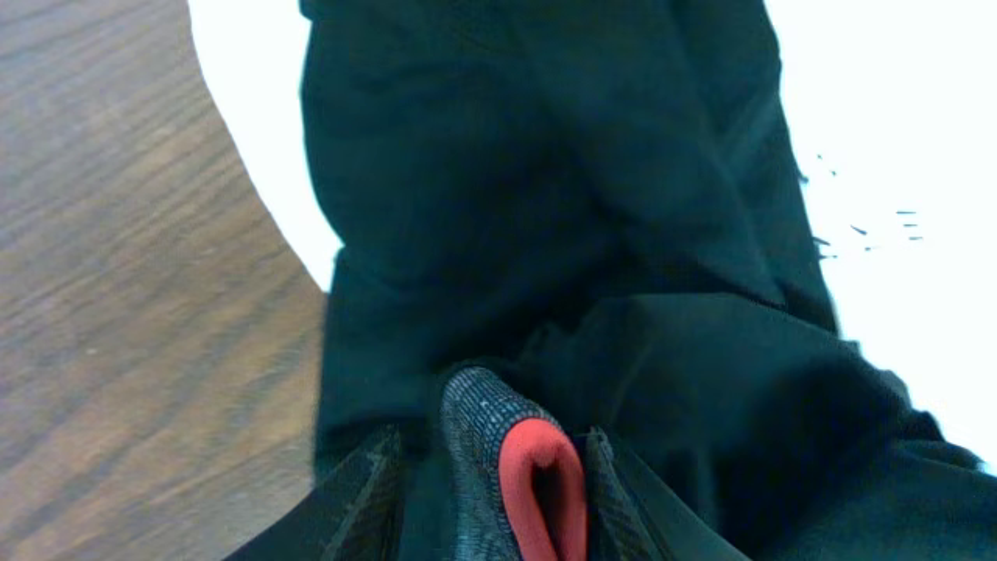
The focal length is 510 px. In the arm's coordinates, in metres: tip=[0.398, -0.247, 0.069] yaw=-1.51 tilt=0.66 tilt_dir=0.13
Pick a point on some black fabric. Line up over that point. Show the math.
Black fabric: pixel (552, 164)
Going straight down, the gripper lands at: (492, 463)
Gap right in the image: about 0.015 m
Gap up in the image: about 0.085 m
Image right, in the arm's axes = (cos(yaw), sin(yaw)) = (cos(-1.51), sin(-1.51)) = (0.061, -0.998)
Image up, in the arm's axes = (-sin(yaw), cos(yaw)) = (0.998, 0.061)
Move = gap right * image right + gap up * image up = 0.015 * (0.061, -0.998) + 0.085 * (0.998, 0.061) = (0.086, -0.010) m
Goal = tip + move = (0.398, -0.247) + (0.086, -0.010) = (0.484, -0.257) m
Length of the move = sqrt(0.086^2 + (-0.010)^2) = 0.087 m
Lined up to begin with (within 0.02 m)? 0.087 >= 0.02, so no
